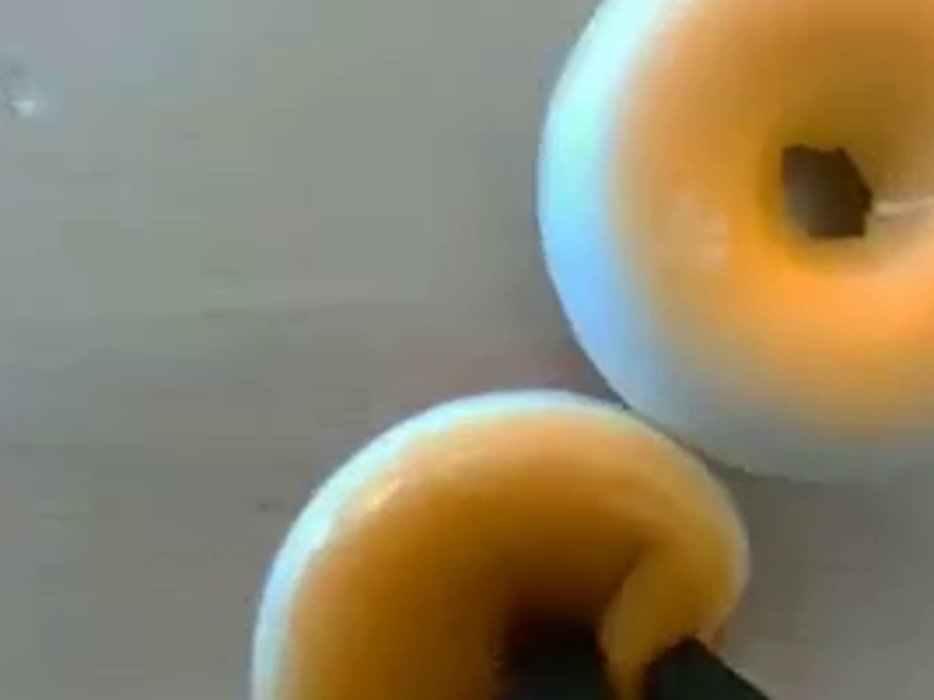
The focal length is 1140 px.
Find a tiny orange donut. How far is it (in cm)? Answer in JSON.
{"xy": [435, 579], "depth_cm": 9.9}
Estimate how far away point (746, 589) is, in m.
0.11
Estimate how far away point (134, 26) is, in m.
0.11
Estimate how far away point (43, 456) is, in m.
0.11
